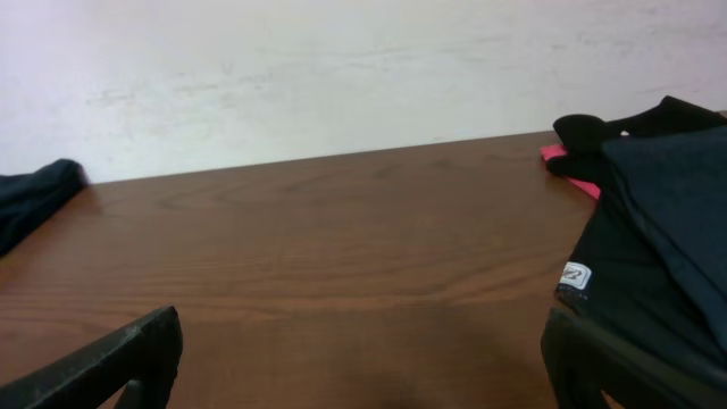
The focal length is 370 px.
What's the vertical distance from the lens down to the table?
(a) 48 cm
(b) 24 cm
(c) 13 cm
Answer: (b) 24 cm
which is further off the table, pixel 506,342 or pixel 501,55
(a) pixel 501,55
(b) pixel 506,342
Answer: (a) pixel 501,55
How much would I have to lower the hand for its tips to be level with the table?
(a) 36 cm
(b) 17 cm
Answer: (b) 17 cm
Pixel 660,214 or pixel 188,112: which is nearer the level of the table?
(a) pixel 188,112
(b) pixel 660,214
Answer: (b) pixel 660,214
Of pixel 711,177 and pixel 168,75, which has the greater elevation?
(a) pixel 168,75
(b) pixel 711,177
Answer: (a) pixel 168,75
